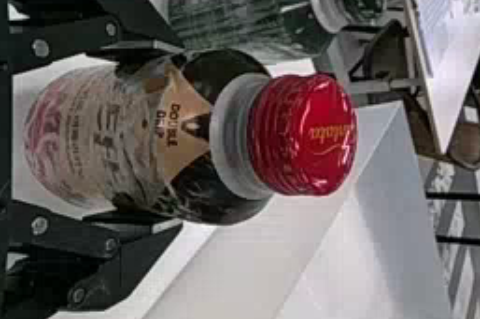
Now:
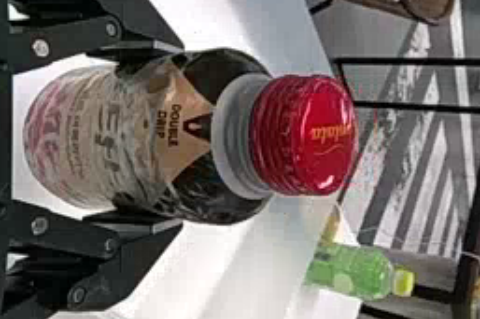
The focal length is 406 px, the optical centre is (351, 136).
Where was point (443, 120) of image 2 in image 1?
[469, 248]
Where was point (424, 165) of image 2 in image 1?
[453, 294]
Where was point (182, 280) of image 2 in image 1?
out of view
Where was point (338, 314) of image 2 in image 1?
out of view
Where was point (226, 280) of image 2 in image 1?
out of view
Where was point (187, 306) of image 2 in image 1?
out of view
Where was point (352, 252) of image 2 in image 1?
out of view
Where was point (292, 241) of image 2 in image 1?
out of view
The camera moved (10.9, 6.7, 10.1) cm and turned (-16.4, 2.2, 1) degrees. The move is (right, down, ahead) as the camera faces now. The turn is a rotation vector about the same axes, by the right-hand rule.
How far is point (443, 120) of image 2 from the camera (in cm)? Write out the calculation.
Match in image 1: (469, 248)
Lens distortion: small
With the camera's turn undone = (469, 248) rotated by (16.4, -2.2, -1) degrees = (449, 127)
Shift in y = 127 - 120 = 7 px, too small to triangulate
Depth by eye: about 484.6 cm
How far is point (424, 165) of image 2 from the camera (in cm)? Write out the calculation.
Match in image 1: (453, 294)
Lens distortion: small
With the camera's turn undone = (453, 294) rotated by (16.4, -2.2, -1) degrees = (432, 168)
Shift in x = 432 - 424 = 8 px, too small to triangulate
Depth by eye: about 430.7 cm
